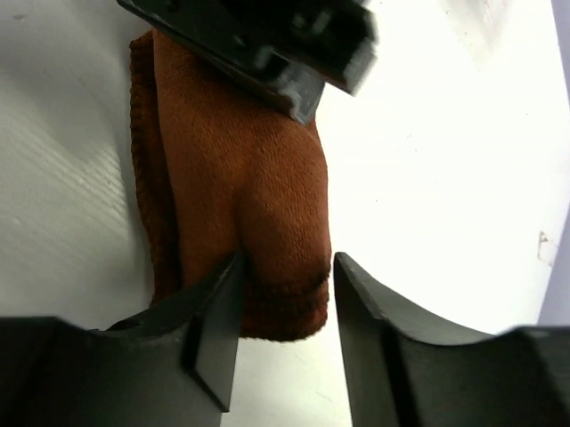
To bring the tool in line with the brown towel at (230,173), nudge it left.
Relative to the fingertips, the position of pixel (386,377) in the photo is lower.
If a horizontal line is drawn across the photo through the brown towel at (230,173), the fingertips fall below it.
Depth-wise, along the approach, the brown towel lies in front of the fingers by 0.014 m.
